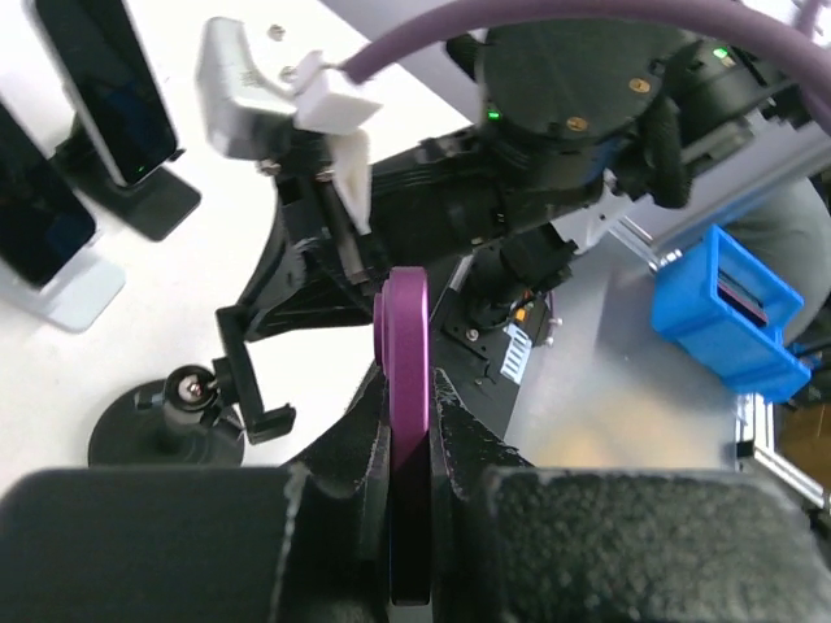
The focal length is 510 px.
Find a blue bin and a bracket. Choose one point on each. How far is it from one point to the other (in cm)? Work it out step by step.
Blue bin: at (734, 313), depth ≈ 68.8 cm
Bracket: at (248, 377), depth ≈ 27.0 cm
Difference across the image ≈ 52.2 cm
Depth difference = 68.8 - 27.0 = 41.8 cm
Total distance = sqrt(difference across the image^2 + depth difference^2) = sqrt(52.2^2 + 41.8^2) = 66.9 cm
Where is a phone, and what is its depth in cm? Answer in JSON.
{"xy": [405, 377], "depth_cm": 9.9}
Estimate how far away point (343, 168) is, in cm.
18.5
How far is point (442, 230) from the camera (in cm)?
23.1
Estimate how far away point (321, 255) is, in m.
0.21
